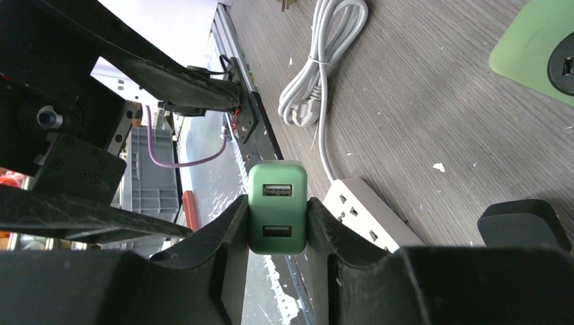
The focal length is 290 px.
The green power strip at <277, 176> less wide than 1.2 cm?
no
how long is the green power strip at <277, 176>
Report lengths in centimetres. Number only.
3.9
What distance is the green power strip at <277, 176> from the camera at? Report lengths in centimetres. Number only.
12.3
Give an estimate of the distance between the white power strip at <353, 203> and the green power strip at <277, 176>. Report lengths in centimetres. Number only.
17.1
